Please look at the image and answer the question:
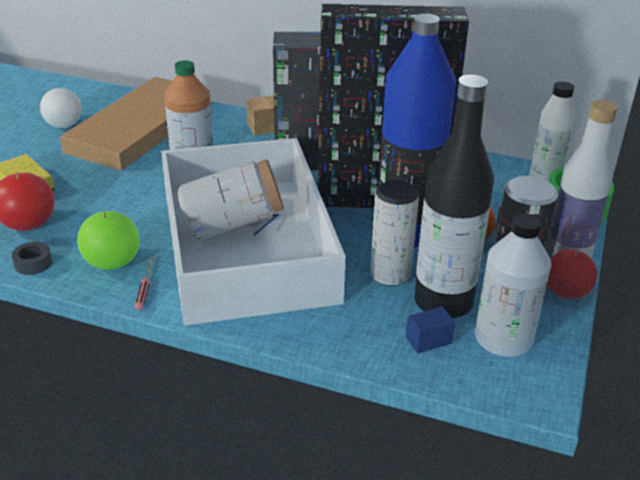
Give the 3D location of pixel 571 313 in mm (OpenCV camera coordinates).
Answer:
(315, 92, 1020)

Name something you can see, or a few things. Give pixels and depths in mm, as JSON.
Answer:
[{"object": "can", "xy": [394, 232], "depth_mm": 1003}]

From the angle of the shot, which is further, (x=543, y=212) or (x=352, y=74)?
(x=352, y=74)

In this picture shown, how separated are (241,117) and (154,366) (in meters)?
0.677

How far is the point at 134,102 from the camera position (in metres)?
1.404

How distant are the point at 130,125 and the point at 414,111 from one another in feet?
1.775

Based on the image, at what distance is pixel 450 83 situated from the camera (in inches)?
39.52

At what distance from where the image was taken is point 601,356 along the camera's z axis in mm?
1874

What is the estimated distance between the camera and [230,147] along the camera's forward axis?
1.198 meters

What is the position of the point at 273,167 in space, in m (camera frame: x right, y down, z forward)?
(-0.071, -0.110, 1.235)

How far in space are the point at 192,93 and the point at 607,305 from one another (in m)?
1.264

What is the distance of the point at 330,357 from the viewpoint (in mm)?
950

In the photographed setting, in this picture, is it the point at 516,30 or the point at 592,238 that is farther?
the point at 516,30

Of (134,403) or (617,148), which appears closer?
(617,148)

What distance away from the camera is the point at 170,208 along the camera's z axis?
41.83 inches

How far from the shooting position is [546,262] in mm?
898

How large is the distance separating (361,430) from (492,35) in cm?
82.6

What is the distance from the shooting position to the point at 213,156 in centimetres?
120.1
